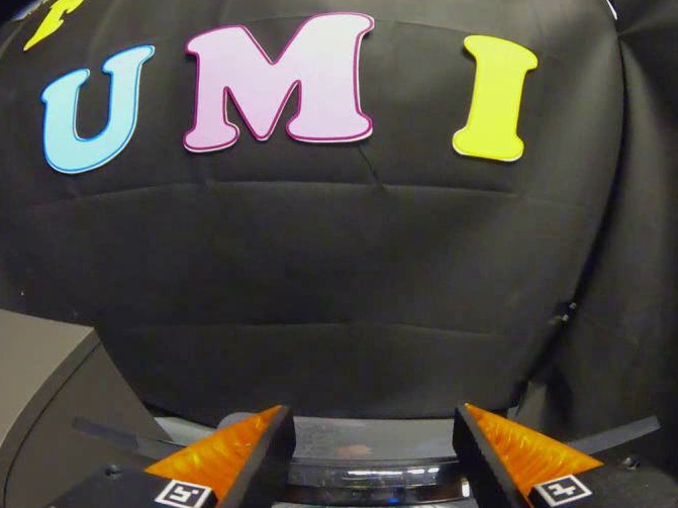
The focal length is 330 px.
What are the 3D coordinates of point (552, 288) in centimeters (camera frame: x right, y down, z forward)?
(50.3, 8.3, 66.7)

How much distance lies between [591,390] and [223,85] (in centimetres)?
112.6

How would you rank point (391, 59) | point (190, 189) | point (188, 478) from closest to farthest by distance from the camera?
1. point (188, 478)
2. point (391, 59)
3. point (190, 189)

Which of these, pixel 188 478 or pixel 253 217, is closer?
pixel 188 478

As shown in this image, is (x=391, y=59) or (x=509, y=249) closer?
(x=391, y=59)

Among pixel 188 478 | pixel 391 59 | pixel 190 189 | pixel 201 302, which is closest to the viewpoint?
pixel 188 478

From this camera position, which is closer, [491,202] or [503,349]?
[491,202]

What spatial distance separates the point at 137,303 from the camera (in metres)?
0.68

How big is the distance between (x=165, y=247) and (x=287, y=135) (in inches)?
14.18

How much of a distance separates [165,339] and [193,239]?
0.32 metres

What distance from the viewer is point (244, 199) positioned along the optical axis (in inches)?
23.71

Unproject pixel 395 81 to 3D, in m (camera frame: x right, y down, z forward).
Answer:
(0.091, -0.358, 0.512)

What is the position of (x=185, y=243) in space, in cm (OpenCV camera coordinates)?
(-31.7, -3.0, 63.4)

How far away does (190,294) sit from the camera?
67.6 cm

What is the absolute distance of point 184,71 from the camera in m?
0.50

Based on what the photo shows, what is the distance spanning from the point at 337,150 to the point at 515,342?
0.67 meters

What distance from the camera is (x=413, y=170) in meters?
0.58

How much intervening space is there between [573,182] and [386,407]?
2.628 ft

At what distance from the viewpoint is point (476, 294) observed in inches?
26.49

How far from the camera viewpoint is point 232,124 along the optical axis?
549 mm

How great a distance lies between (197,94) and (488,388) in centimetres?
107.4

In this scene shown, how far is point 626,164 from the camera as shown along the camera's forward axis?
1.660ft

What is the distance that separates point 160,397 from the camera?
0.80 meters
